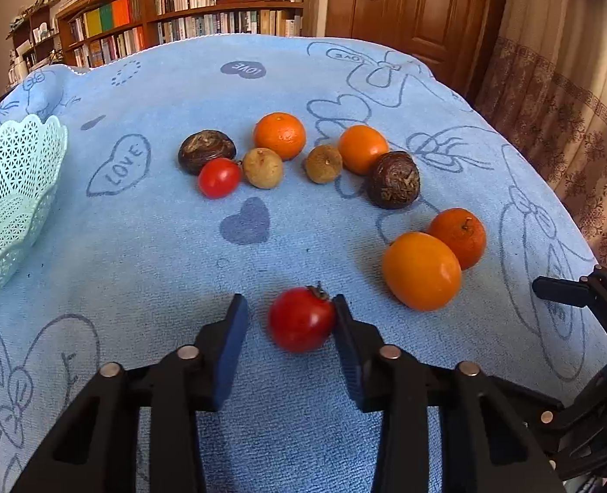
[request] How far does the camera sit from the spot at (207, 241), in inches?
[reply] 5.7 in
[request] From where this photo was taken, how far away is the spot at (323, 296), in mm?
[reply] 113 mm
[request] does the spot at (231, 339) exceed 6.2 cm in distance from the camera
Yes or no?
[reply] Yes
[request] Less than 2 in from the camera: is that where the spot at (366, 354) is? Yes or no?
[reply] No
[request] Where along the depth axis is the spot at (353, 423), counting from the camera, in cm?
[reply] 9.8 cm
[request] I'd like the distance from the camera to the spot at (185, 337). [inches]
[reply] 4.4 in
